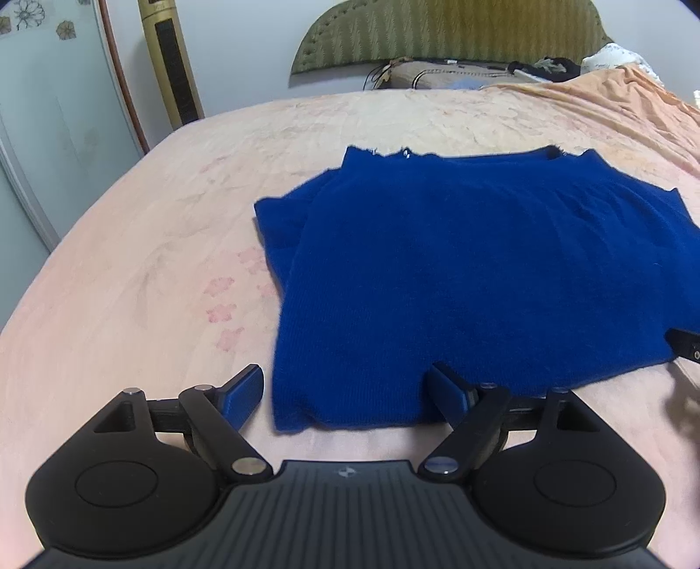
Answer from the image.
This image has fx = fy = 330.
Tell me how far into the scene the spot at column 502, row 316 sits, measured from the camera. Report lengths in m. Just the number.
0.167
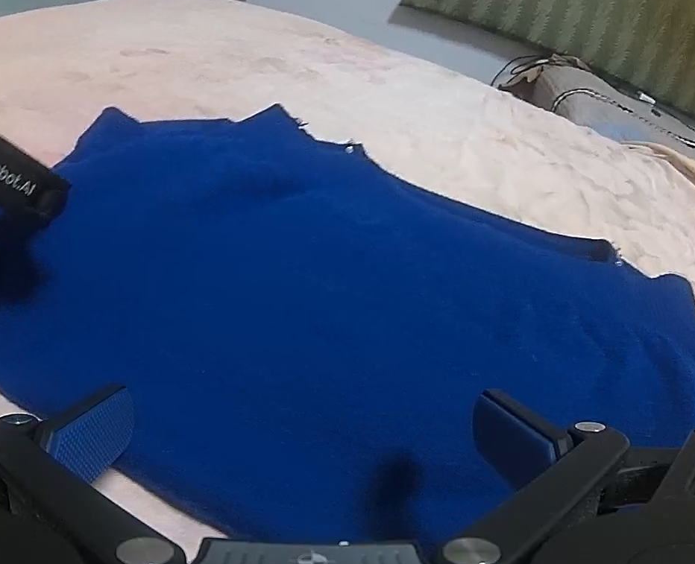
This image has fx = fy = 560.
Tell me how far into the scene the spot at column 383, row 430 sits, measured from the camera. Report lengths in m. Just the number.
0.201
